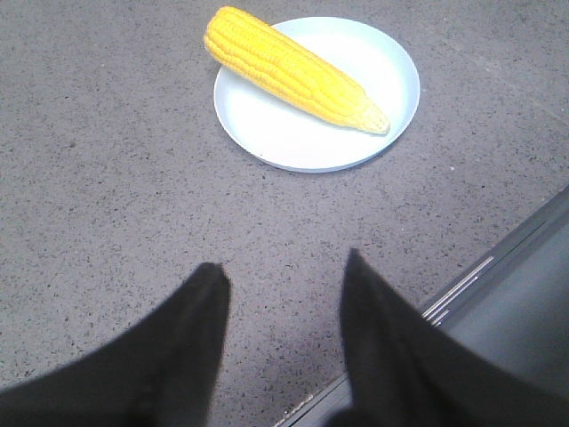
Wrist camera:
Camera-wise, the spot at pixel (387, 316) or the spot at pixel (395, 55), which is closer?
the spot at pixel (387, 316)
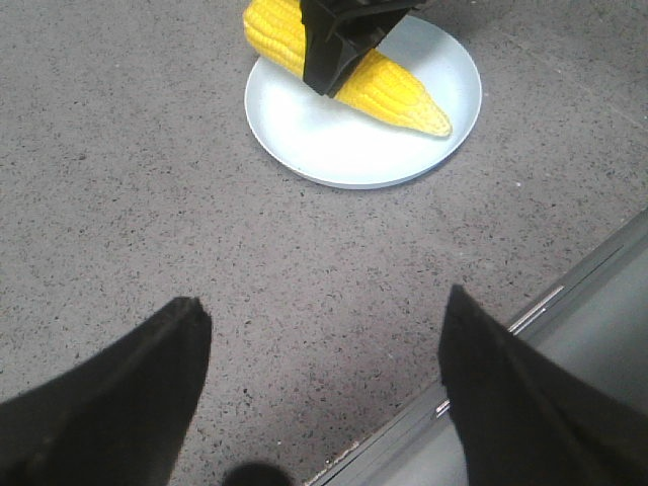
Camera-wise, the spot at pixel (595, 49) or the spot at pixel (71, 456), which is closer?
the spot at pixel (71, 456)
